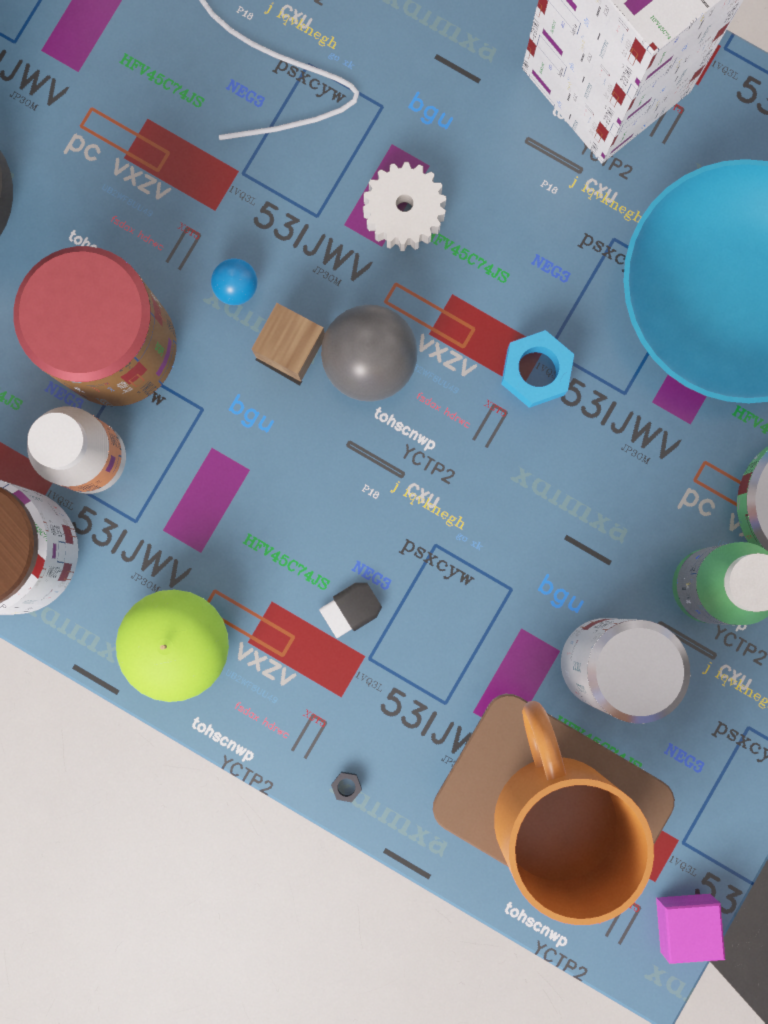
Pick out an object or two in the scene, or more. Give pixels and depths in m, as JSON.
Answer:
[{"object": "can", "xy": [94, 326], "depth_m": 0.829}]

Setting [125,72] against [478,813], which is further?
[125,72]

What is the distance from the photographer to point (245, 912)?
5.783 ft

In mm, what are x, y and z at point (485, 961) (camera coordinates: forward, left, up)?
(1758, -115, -511)

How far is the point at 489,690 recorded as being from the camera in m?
0.925

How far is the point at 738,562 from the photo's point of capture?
0.806m

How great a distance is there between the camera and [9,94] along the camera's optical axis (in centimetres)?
94.9

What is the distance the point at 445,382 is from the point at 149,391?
0.178 metres

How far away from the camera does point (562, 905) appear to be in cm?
77.0

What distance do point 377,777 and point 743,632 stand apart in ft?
0.773

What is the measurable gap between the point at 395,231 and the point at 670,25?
0.740 feet

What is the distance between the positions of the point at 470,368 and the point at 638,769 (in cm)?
26.0

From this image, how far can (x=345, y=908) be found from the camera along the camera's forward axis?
5.782ft

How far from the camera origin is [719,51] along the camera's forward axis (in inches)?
37.34

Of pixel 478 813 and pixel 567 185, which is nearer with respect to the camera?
pixel 478 813

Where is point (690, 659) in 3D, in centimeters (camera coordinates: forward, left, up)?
(92.6, -18.3, -8.8)

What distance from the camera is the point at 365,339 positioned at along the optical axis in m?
0.882

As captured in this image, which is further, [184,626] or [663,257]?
[663,257]
